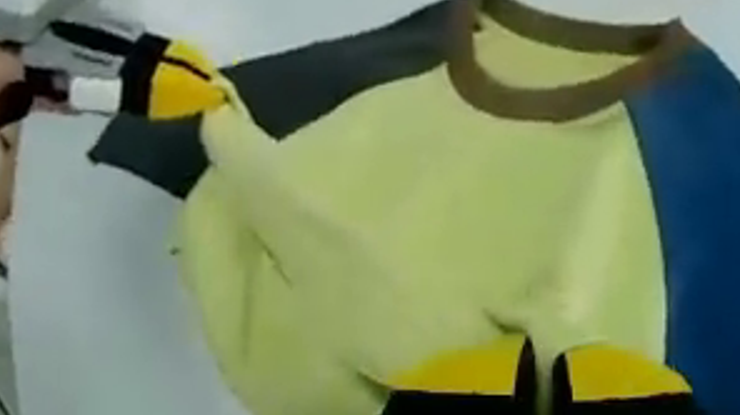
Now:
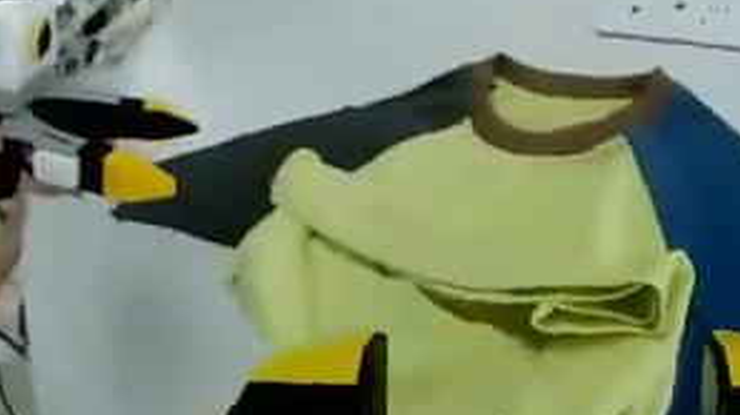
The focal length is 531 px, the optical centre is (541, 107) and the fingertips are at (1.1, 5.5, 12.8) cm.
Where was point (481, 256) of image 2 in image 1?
[442, 237]
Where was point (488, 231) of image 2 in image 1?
[453, 208]
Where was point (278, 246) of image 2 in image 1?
[213, 211]
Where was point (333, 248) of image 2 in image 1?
[274, 217]
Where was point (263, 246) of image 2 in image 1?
[199, 210]
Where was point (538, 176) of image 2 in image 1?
[518, 144]
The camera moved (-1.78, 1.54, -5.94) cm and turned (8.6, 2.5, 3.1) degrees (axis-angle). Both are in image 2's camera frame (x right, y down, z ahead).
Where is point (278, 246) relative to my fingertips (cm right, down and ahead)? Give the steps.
In image 1: (213, 211)
Lens distortion: too large to triangulate
Depth: about 28.7 cm
Right of the camera: about -15.9 cm
Down from the camera: about 8.4 cm
From the fingertips = (right, down, depth) - fingertips = (-15.9, 8.4, 28.7) - (1.1, 5.5, 12.8) = (-17.0, 2.9, 15.9) cm
Between the fingers? no
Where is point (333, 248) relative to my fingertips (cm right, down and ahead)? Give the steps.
In image 1: (274, 217)
Lens distortion: too large to triangulate
Depth: about 29.7 cm
Right of the camera: about -12.6 cm
Down from the camera: about 8.6 cm
From the fingertips = (right, down, depth) - fingertips = (-12.6, 8.6, 29.7) - (1.1, 5.5, 12.8) = (-13.7, 3.1, 16.9) cm
Between the fingers? no
